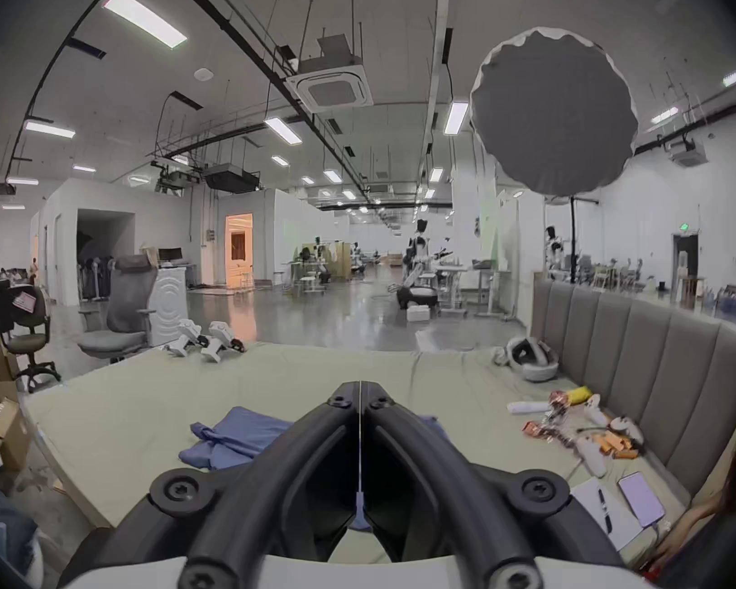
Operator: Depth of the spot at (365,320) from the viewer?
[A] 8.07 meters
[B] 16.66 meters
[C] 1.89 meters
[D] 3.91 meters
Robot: D
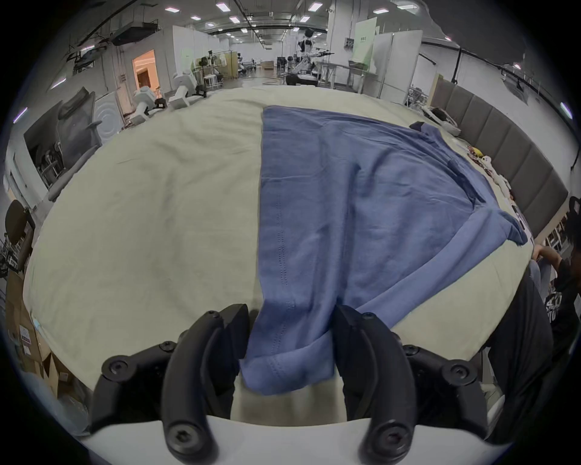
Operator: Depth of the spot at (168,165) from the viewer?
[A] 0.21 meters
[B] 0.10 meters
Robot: A
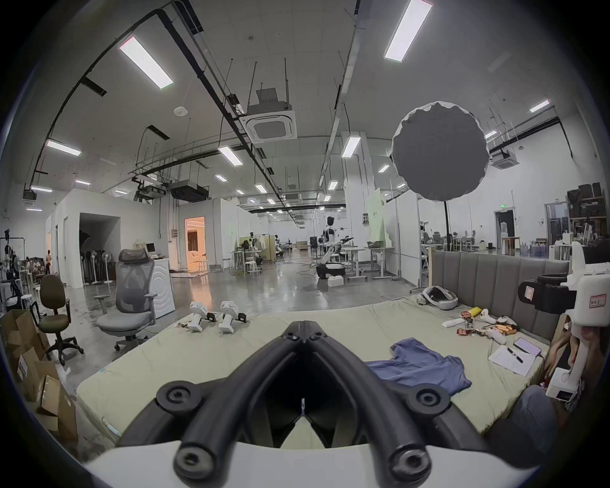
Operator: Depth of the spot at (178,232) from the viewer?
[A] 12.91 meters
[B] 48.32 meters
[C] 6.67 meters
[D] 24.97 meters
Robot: C
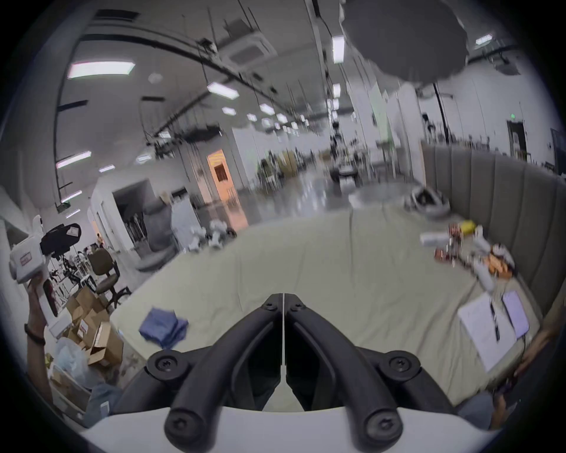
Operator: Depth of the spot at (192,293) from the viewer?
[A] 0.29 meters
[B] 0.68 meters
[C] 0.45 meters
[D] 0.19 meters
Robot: B
